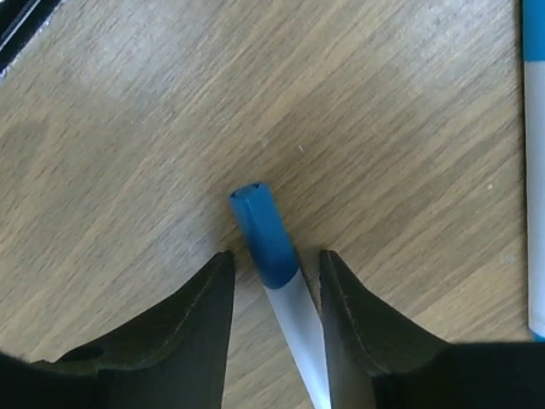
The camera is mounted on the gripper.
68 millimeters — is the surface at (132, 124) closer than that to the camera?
Nope.
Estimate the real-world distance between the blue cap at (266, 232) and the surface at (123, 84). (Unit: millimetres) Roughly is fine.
Around 59 millimeters, point to point.
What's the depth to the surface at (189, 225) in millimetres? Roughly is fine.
Approximately 150 millimeters.
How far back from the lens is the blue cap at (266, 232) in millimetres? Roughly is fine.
140 millimeters from the camera.
